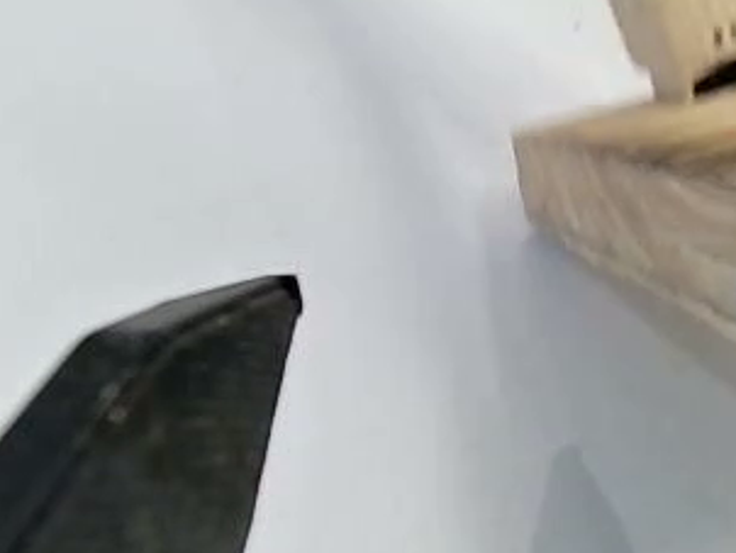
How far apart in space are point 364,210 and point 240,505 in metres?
0.151

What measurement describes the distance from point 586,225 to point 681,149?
0.131ft

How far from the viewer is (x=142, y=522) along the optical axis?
67 mm

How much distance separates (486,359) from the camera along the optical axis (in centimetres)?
18.9

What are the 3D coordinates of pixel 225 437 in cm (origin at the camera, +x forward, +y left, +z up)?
(8.0, 1.5, -1.7)

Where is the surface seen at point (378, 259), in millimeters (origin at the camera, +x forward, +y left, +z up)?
(213, -4, 5)

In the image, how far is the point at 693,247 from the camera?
0.114 m

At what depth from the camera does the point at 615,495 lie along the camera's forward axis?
16.5 cm

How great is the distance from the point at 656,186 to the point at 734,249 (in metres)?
0.021

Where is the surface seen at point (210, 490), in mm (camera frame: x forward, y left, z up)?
(77, 15, -21)

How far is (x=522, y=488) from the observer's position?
6.60 inches

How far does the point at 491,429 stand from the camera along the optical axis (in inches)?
6.97

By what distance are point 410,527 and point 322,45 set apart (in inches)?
7.13

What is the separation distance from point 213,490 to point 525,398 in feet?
0.389

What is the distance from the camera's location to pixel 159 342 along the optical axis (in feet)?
0.238

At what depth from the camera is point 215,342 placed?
81mm

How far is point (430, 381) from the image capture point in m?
0.186
